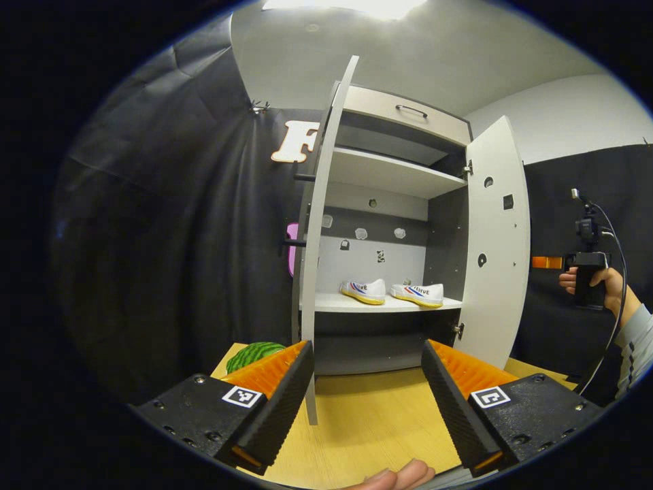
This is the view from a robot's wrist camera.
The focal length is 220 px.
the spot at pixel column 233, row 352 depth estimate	69 centimeters.
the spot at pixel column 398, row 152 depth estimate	72 centimeters.
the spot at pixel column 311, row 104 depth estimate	118 centimeters.
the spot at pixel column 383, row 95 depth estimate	53 centimeters.
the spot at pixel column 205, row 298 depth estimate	77 centimeters.
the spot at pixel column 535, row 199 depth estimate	91 centimeters.
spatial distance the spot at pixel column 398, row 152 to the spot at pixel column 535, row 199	112 centimeters.
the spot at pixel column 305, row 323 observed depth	24 centimeters.
